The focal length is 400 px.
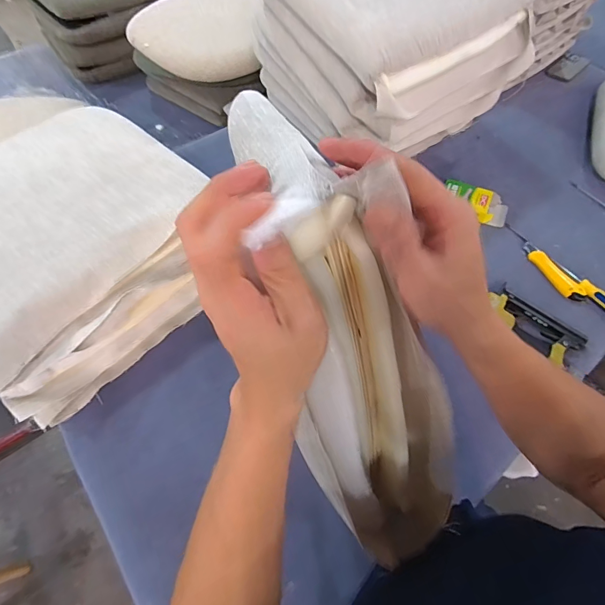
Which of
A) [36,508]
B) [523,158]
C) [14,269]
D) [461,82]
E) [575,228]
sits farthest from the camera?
[36,508]

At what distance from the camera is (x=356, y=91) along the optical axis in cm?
65.1

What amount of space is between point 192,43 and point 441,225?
113.7 cm

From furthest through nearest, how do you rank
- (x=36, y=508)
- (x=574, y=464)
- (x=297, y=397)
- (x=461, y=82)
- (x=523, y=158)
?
(x=36, y=508) → (x=523, y=158) → (x=461, y=82) → (x=574, y=464) → (x=297, y=397)

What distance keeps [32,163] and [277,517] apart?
0.741m

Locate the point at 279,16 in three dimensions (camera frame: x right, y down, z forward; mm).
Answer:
(-42, -557, 731)

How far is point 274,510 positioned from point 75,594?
120.9 centimetres

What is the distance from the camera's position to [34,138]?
2.469ft

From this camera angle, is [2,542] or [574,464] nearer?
[574,464]

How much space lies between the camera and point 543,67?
1.092m

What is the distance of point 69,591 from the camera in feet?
3.859

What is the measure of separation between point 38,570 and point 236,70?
1488mm

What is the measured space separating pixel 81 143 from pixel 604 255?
1.107 metres

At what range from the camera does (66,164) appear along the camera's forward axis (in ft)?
2.392

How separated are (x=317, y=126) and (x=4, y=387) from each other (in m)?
0.724

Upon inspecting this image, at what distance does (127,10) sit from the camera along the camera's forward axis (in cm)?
122.3

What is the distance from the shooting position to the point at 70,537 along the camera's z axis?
1.274m

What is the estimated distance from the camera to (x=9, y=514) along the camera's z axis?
1277 mm

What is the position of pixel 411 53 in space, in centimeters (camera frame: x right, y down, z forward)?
(18.5, -42.1, 62.0)

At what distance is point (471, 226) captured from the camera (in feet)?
0.758

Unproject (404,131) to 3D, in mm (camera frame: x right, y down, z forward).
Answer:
(195, -324, 708)

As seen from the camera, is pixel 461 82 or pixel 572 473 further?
pixel 461 82

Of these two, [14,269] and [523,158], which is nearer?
[14,269]
